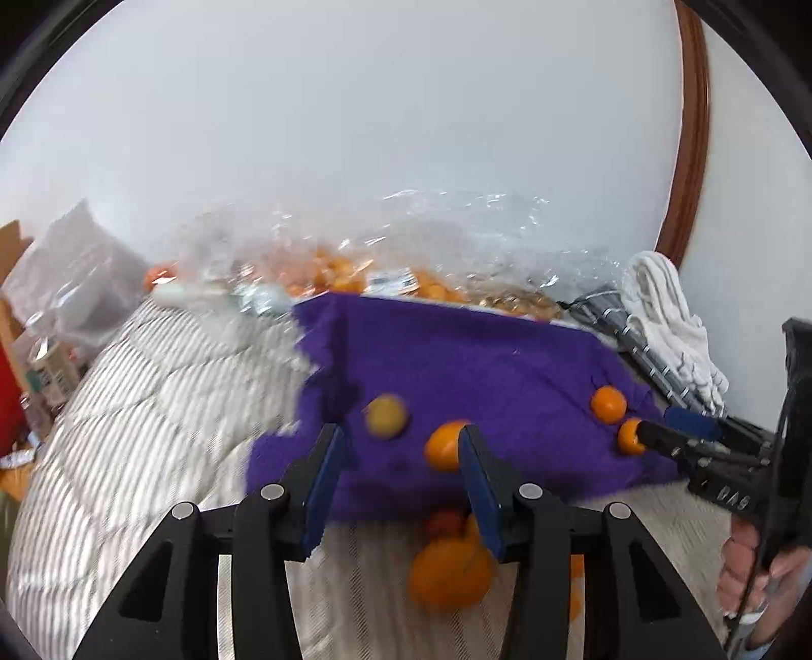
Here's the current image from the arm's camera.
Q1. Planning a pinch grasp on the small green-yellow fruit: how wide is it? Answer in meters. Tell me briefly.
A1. Best guess: 0.029 metres.

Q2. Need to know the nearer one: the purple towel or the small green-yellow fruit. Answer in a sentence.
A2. The small green-yellow fruit is closest.

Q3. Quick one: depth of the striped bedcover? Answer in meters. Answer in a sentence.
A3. It's roughly 0.174 metres from the lens.

